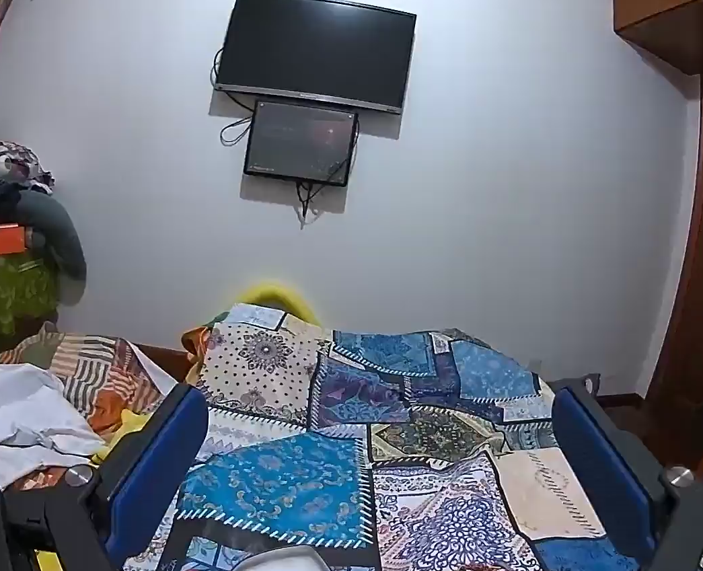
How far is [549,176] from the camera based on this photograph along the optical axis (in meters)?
1.66

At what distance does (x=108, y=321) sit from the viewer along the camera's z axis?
161.2 centimetres

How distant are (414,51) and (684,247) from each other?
1802 mm

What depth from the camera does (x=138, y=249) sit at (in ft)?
5.13

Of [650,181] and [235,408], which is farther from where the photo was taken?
[650,181]

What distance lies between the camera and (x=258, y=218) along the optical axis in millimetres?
1590

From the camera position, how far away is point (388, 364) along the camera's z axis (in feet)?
3.16

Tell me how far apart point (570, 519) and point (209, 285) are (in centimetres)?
152.2

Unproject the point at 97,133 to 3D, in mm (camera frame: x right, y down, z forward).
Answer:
(-1089, -627, 1430)

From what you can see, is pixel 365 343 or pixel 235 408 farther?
pixel 365 343

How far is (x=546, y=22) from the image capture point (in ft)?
4.89

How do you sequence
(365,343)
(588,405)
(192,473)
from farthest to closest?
(365,343)
(192,473)
(588,405)

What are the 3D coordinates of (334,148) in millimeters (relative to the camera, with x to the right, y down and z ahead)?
(-67, -509, 1481)

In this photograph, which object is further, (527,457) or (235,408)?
(235,408)

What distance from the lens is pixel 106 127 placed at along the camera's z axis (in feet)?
4.69

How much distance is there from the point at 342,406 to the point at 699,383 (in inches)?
75.53

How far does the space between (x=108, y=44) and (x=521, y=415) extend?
6.575 feet

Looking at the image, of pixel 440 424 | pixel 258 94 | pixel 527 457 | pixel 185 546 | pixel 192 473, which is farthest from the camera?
pixel 258 94

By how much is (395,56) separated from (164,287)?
1.32 m

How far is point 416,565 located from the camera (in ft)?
1.05

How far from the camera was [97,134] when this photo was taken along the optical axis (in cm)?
143.0

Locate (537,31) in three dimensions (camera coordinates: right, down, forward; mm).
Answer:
(838, -1170, 1499)

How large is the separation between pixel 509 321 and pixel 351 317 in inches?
28.76
